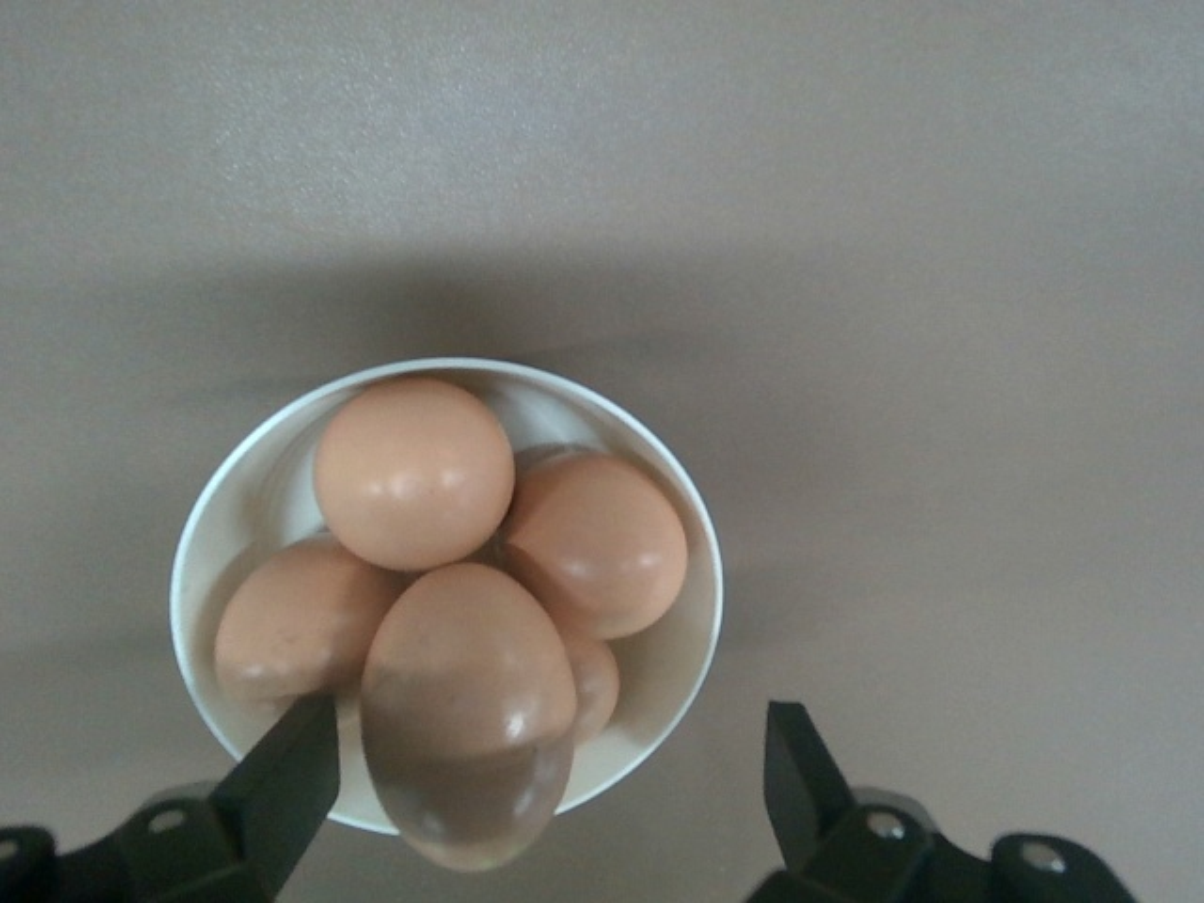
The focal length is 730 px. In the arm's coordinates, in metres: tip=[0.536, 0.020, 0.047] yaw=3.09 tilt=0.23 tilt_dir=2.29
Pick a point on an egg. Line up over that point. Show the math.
Egg: at (411, 459)
Going straight down, the gripper lands at: (558, 719)
Gap right in the picture ≈ -0.027 m
Gap up in the picture ≈ 0.063 m
Picture right, in the arm's axes = (cos(yaw), sin(yaw)) = (cos(3.09), sin(3.09)) = (-0.999, 0.052)
Picture up, in the arm's axes = (-sin(yaw), cos(yaw)) = (-0.052, -0.999)
Move = gap right × picture right + gap up × picture up = -0.027 × (-0.999, 0.052) + 0.063 × (-0.052, -0.999) = (0.024, -0.064) m
New position = tip + move = (0.536, 0.020) + (0.024, -0.064) = (0.560, -0.044) m
Length of the move = √(0.024² + (-0.064)²) = 0.068 m
Lined up before moving (within 0.02 m)? 0.068 ≥ 0.02, so no
